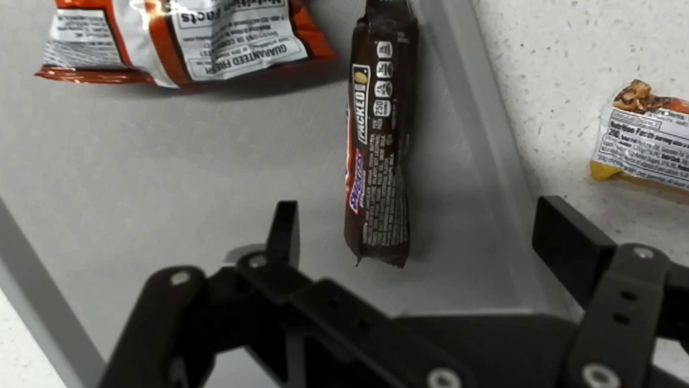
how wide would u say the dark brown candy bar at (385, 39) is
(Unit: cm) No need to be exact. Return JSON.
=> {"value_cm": 3}
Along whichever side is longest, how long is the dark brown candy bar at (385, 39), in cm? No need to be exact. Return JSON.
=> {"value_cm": 13}
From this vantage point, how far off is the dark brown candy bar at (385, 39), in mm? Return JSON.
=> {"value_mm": 194}
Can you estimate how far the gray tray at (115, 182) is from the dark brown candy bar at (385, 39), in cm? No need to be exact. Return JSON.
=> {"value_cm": 17}
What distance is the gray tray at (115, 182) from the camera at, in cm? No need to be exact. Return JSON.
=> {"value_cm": 25}
